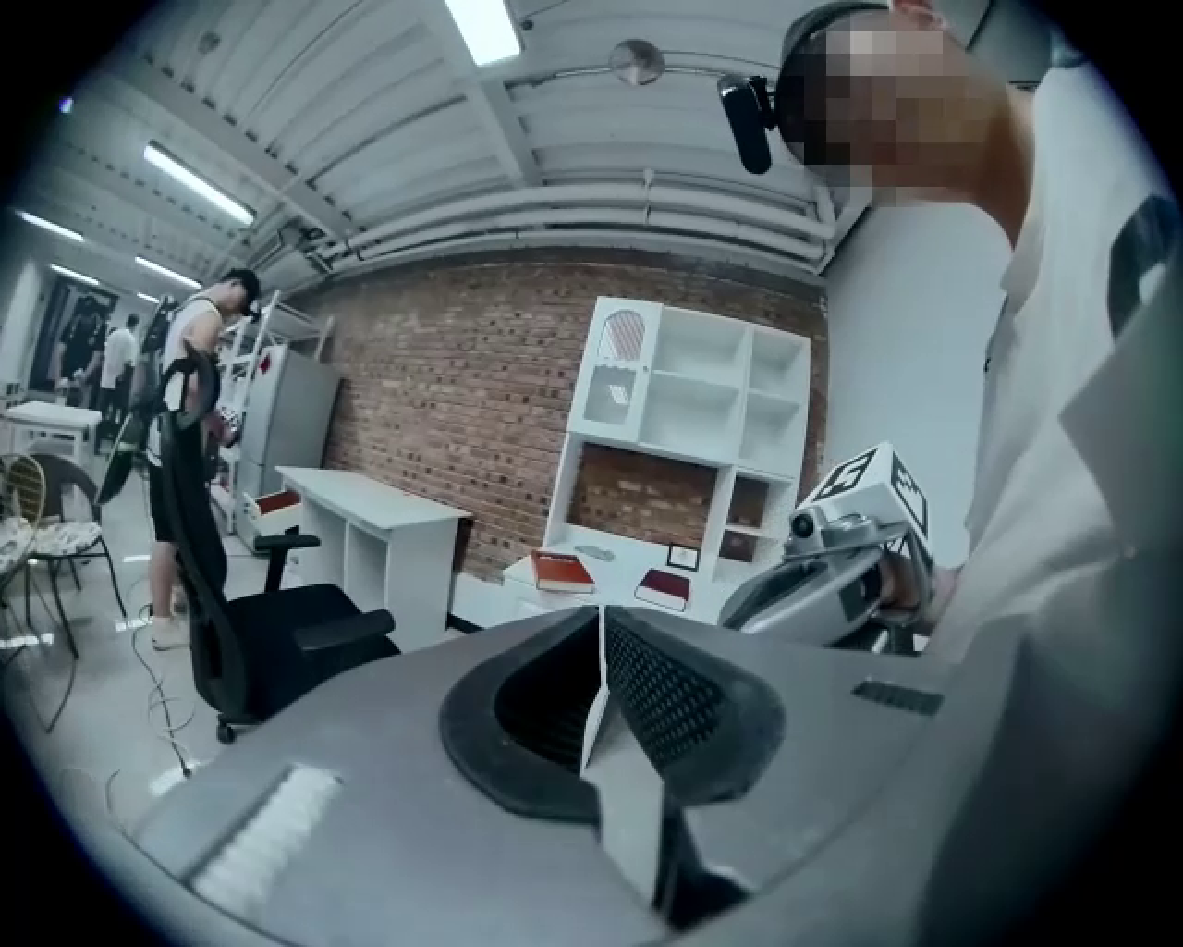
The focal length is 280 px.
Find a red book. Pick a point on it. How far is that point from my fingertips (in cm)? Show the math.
Where the fingertips would meet: pixel (614, 596), depth: about 11.0 cm
Red book: pixel (557, 570), depth: about 84.9 cm
Forward = object depth - fingertip depth = 84.9 - 11.0 = 73.9 cm
Right of the fingertips: about -12.8 cm
Down from the fingertips: about 27.1 cm
Distance = sqrt(forward^2 + right^2 + down^2) = sqrt(73.9^2 + (-12.8)^2 + 27.1^2) = 79.7 cm
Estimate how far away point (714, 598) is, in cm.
92.0
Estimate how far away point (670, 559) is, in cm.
128.5
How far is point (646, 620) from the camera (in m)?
0.10
